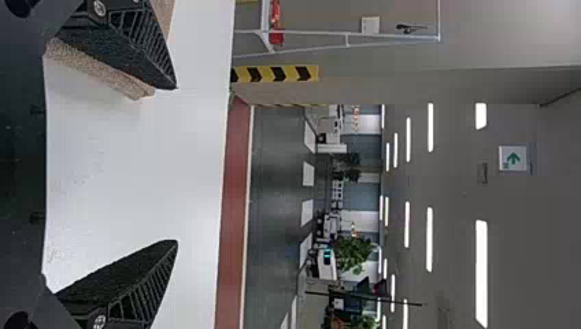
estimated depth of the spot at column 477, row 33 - 6 feet.
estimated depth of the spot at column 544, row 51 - 6 feet.
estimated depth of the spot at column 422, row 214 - 22 feet.
